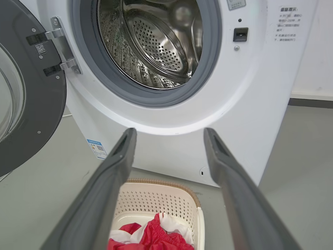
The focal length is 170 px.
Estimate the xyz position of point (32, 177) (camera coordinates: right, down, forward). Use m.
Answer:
(-0.606, 0.234, 0.753)

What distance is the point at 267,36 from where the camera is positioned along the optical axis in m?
0.264

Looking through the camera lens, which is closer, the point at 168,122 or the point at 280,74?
the point at 280,74

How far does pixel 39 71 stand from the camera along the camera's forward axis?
396 millimetres

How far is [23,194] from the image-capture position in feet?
2.233

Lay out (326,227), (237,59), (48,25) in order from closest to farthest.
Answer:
(237,59) → (48,25) → (326,227)

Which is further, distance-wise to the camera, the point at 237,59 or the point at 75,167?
the point at 75,167

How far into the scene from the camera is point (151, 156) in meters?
0.580

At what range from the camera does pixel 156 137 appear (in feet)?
1.672

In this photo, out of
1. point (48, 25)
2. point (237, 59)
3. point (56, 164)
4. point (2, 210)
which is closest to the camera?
point (237, 59)

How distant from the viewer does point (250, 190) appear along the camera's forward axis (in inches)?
2.71

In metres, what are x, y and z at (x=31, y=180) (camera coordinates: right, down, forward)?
(-0.599, 0.246, 0.738)

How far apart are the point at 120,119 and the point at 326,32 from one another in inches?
35.29

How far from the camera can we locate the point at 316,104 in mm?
849

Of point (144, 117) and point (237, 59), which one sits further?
point (144, 117)

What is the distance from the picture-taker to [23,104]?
1.289 ft

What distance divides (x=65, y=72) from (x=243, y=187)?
0.535 m

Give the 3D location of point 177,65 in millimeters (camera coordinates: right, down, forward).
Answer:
(46, -267, 764)

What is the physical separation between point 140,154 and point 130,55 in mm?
427

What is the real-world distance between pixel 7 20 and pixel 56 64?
121 mm

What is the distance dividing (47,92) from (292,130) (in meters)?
0.939

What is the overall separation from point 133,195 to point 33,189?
1.593 ft

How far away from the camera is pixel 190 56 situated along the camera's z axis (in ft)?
2.398
